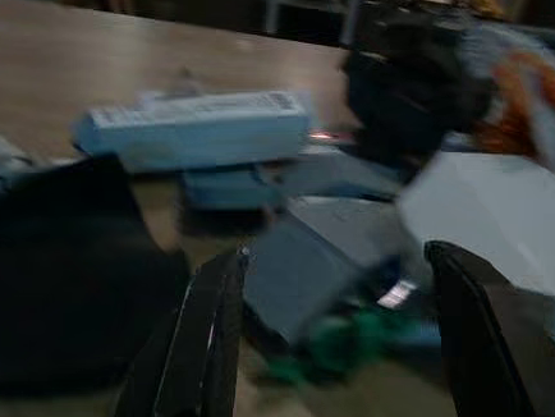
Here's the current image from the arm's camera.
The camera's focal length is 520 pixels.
> I'd like to know which is nearer the camera: pixel 320,314 or pixel 521,90.
Pixel 320,314
> Pixel 141,145 vs pixel 250,409: is the first one nearer the camera?
Nope
> Tell me how far into the scene pixel 285,319 sits, measured from the camera. (Unit: mm) Roughly is fine.
Approximately 199 mm
